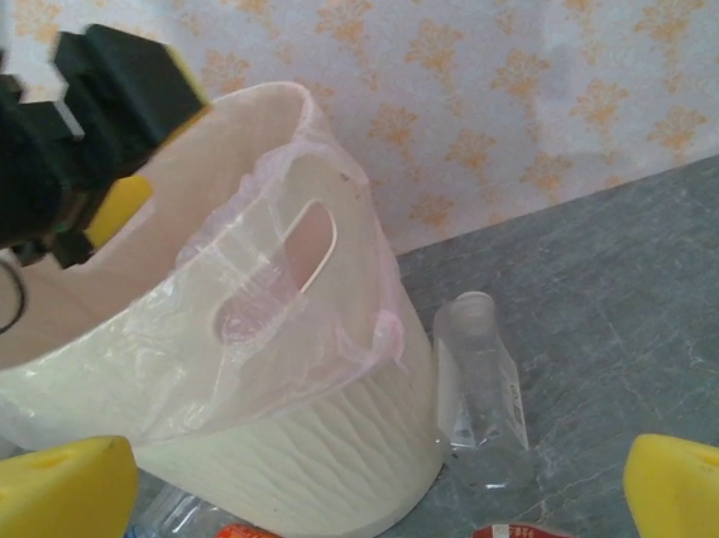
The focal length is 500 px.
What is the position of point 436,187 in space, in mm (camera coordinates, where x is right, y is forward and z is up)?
(94, 602, 99)

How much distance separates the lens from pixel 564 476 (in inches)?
14.41

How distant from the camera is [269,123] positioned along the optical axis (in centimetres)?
38.5

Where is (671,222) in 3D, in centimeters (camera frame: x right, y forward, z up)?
(31.5, 48.4, 4.7)

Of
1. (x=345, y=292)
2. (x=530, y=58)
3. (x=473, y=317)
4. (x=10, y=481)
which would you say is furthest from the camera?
(x=530, y=58)

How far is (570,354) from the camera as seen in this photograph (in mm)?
436

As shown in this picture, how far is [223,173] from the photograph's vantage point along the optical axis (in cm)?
43.7

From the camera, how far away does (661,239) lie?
476mm

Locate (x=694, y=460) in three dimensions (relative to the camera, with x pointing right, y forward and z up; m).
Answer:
(0.054, 0.076, -0.031)

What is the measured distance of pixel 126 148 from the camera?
0.732 feet

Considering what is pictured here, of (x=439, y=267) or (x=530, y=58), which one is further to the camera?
(x=439, y=267)

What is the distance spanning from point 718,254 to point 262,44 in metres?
0.48

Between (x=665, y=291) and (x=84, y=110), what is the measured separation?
461 mm

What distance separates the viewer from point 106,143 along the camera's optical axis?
0.22m

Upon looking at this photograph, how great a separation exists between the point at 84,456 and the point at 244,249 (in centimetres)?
14.7

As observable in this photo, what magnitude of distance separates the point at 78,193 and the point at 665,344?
43.2 cm

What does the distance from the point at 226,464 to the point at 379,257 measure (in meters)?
0.15

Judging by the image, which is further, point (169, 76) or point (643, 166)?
point (643, 166)

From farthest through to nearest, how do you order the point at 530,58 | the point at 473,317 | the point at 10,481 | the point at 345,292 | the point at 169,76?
1. the point at 530,58
2. the point at 473,317
3. the point at 345,292
4. the point at 169,76
5. the point at 10,481

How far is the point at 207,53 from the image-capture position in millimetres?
519

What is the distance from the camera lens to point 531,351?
45.6cm

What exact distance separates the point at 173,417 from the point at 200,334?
5.2cm

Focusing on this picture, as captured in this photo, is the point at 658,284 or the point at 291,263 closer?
the point at 291,263
